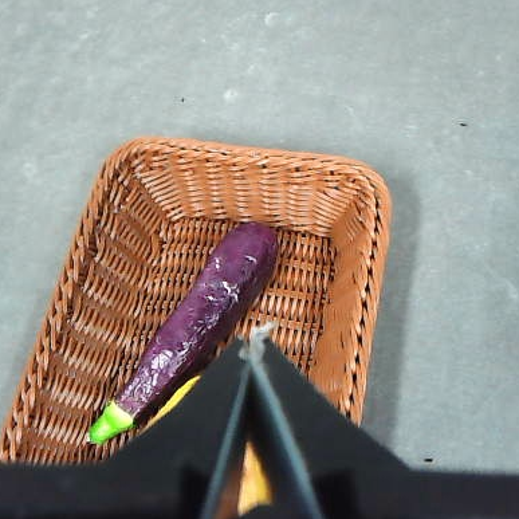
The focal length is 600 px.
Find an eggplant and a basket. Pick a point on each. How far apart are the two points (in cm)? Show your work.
Eggplant: at (235, 275), depth ≈ 37.5 cm
Basket: at (169, 195), depth ≈ 42.8 cm
Gap in the image plane ≈ 7.2 cm
Depth gap = 42.8 - 37.5 = 5.3 cm
Total distance = sqrt(gap in the image plane^2 + depth gap^2) = sqrt(7.2^2 + 5.3^2) = 8.9 cm
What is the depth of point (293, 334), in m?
0.401
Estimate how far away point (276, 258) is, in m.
0.426
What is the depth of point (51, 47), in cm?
54.1
